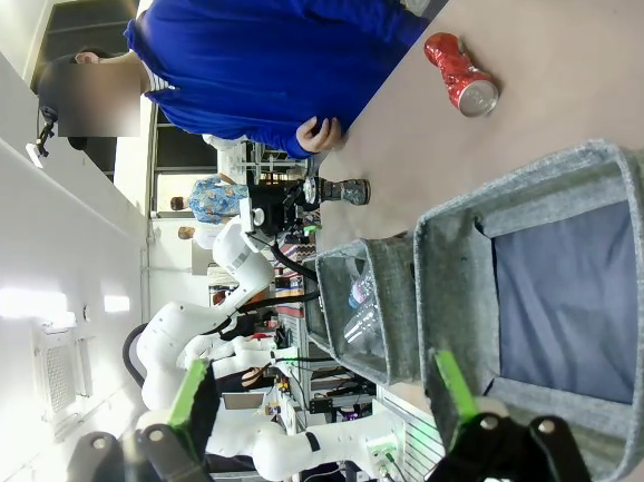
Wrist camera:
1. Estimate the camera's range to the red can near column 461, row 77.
0.41 m
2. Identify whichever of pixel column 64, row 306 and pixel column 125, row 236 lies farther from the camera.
pixel column 125, row 236
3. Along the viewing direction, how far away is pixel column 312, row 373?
2.45 m
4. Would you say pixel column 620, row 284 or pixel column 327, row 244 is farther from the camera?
pixel column 327, row 244
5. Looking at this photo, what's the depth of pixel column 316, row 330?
1.10 m
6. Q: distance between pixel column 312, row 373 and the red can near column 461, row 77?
2.30 m
